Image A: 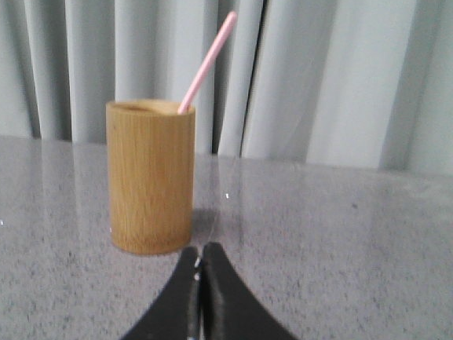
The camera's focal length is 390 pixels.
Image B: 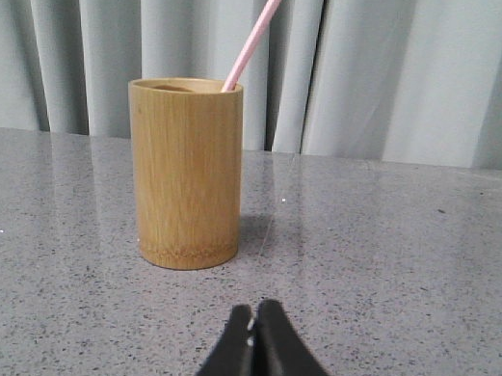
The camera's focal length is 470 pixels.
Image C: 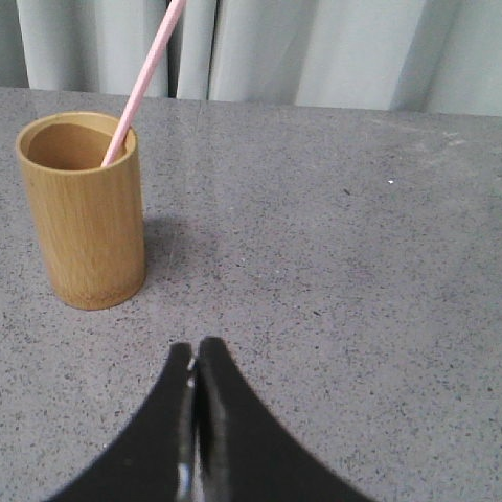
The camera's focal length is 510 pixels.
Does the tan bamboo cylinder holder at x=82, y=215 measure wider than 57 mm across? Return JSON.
{"result": true}
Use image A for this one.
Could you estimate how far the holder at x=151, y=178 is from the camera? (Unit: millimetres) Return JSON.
{"result_mm": 327}
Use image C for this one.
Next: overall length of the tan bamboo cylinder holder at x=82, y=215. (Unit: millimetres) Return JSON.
{"result_mm": 148}
